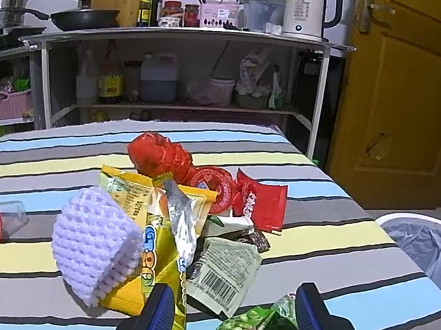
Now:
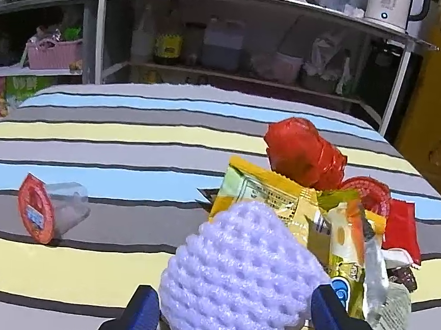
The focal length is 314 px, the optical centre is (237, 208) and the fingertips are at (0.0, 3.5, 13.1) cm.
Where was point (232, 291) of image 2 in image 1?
[80, 242]
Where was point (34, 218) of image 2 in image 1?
out of view
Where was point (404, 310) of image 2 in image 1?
[242, 260]
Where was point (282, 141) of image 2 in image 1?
[135, 149]
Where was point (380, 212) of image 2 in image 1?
[220, 190]
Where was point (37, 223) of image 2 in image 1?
out of view
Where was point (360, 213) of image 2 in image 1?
[165, 185]
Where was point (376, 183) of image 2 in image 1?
[219, 170]
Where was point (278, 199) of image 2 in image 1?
[137, 190]
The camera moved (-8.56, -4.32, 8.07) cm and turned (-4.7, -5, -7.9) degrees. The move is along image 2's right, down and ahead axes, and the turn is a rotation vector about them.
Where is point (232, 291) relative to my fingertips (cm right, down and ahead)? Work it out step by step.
In image 1: (80, 242)
Lens distortion: too large to triangulate
Depth ~ 11.8 cm
Right of the camera = (x - centre x) * depth / focal length = (232 - 237) * 11.8 / 314 = -0.2 cm
Down from the camera = (y - centre y) * depth / focal length = (291 - 208) * 11.8 / 314 = 3.1 cm
From the fingertips = (right, down, depth) - fingertips = (-0.2, 3.1, 11.8) - (0.0, 3.5, 13.1) = (-0.2, -0.4, -1.3) cm
Between the fingers? yes
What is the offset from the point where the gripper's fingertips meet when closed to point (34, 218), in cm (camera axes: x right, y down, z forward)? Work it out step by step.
In image 1: out of view, so can't triangulate
Depth ~ 17.9 cm
Right of the camera ~ -13.6 cm
Down from the camera ~ 0.7 cm
From the fingertips = (right, down, depth) - fingertips = (-13.6, 0.7, 17.9) - (0.0, 3.5, 13.1) = (-13.6, -2.8, 4.8) cm
Between the fingers? no
